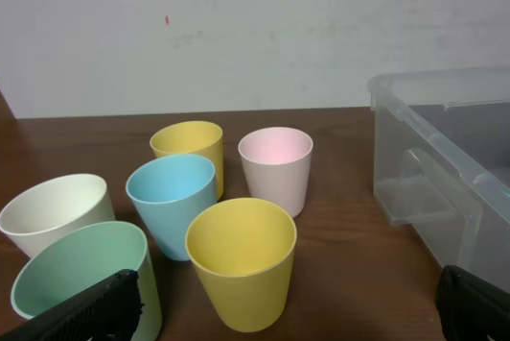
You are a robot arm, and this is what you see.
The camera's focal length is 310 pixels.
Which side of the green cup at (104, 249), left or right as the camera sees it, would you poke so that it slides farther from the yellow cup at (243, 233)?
Right
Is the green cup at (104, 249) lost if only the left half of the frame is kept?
No
